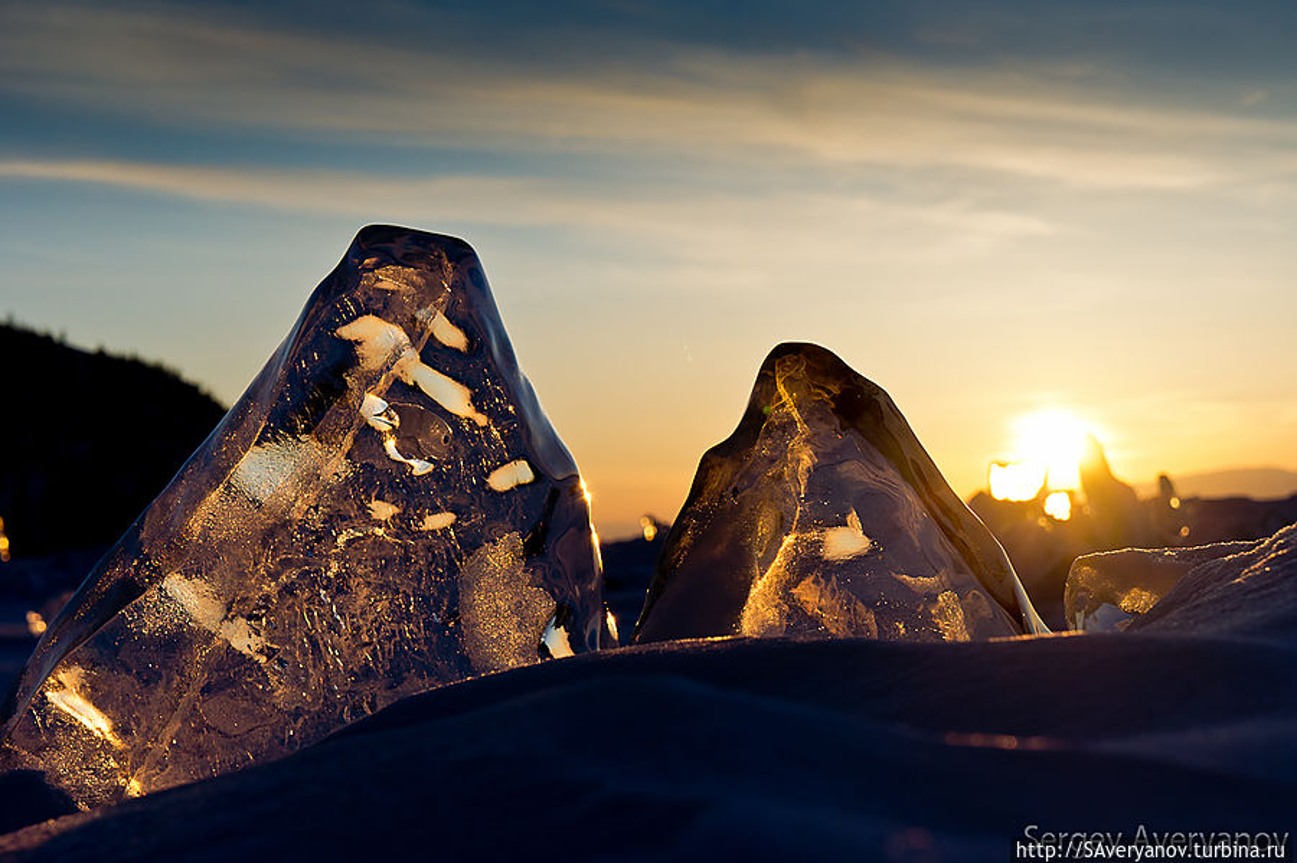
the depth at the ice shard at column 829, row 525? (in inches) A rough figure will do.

62 inches

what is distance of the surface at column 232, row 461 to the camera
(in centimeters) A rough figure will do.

146 centimeters

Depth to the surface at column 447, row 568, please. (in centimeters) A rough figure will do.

147 centimeters

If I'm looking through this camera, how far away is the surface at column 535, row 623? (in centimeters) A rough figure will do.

150 centimeters

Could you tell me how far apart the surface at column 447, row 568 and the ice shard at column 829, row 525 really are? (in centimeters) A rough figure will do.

34 centimeters

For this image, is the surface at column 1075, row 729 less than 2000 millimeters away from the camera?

yes

